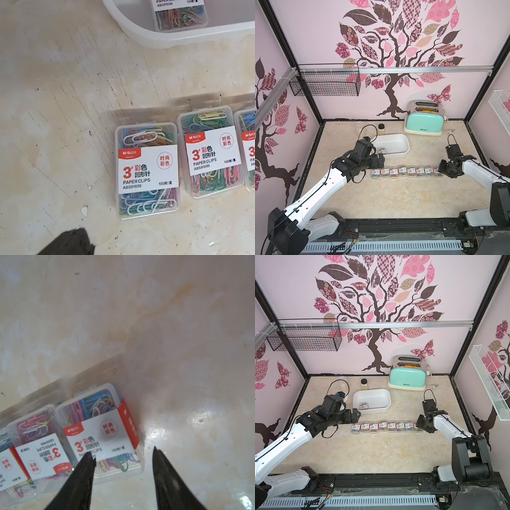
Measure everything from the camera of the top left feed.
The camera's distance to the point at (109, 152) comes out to 29 centimeters.
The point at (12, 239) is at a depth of 28 centimeters.
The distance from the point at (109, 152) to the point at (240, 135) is 11 centimeters.
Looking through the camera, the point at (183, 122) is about 27 centimeters away.
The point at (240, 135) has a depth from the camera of 26 centimeters.
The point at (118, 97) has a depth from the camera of 29 centimeters.
